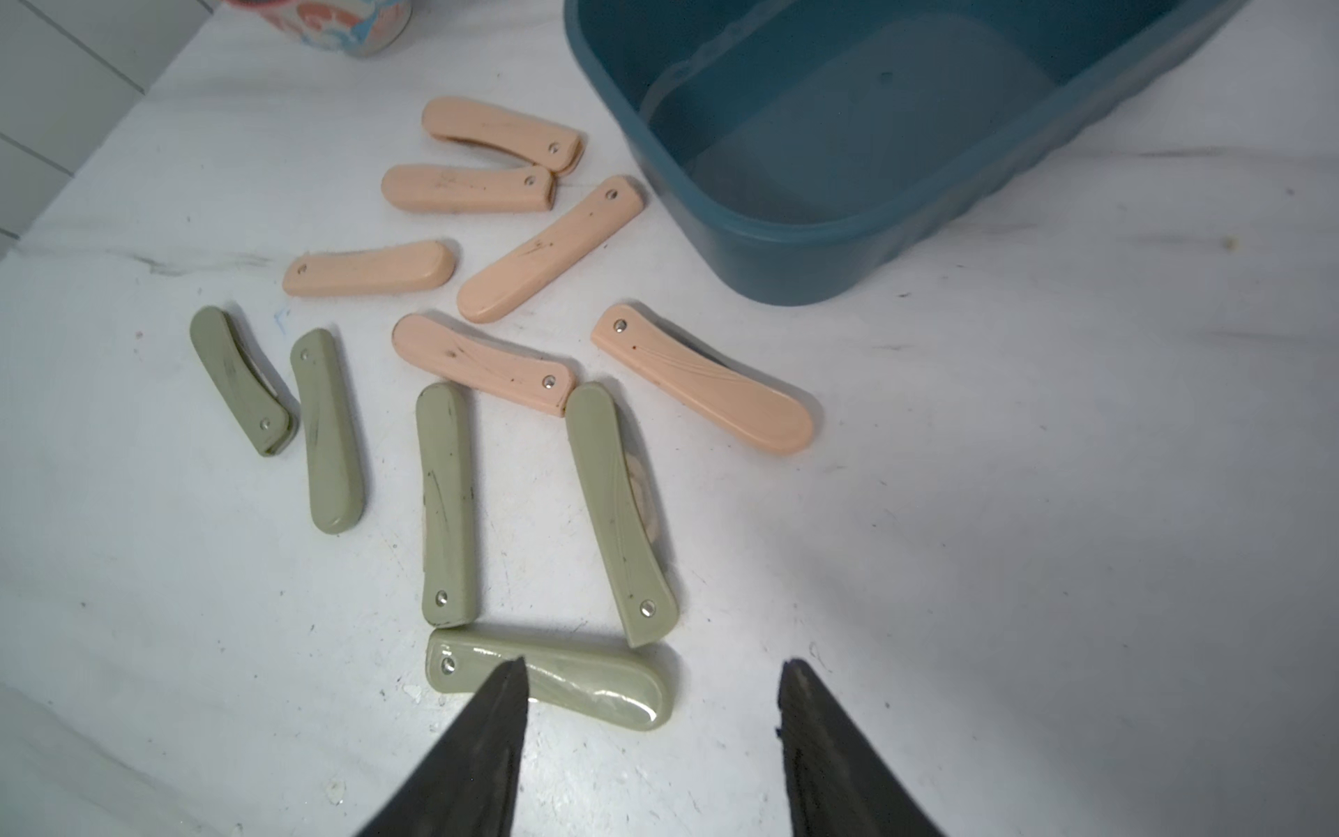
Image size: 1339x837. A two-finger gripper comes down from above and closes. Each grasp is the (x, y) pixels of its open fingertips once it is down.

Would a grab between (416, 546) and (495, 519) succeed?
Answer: Yes

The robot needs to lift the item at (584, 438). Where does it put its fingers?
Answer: [[411, 527], [499, 496]]

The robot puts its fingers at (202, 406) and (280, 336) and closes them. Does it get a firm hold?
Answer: Yes

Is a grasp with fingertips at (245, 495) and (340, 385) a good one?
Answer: No

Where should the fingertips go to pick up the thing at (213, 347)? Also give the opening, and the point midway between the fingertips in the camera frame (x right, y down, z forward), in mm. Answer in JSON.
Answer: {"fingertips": [[216, 409], [273, 348]], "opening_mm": 42, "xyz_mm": [-218, -20, 251]}

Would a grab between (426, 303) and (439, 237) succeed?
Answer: Yes

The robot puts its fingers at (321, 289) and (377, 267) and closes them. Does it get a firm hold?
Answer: No

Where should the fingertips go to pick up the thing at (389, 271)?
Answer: [[362, 317], [377, 240]]

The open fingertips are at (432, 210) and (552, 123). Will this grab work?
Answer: No

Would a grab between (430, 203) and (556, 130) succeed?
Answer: No

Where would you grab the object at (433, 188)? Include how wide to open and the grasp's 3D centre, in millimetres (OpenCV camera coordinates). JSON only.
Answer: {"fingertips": [[462, 234], [520, 103]], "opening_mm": 77, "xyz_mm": [-84, -124, 248]}

